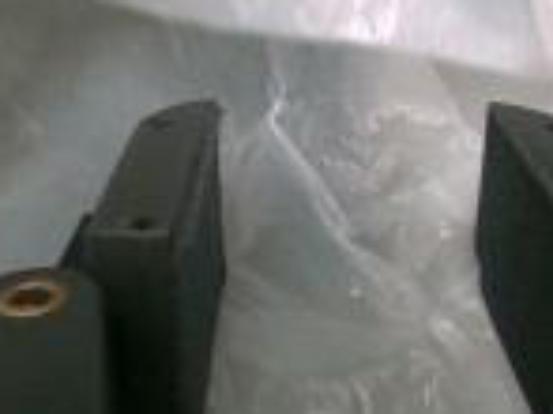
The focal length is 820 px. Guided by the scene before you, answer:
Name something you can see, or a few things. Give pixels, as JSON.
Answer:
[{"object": "clear plastic liner", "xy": [336, 254]}]

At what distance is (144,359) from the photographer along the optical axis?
83 mm

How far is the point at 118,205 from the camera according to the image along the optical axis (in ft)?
0.29

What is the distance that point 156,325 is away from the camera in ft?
0.27

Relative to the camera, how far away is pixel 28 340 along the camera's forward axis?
72 millimetres
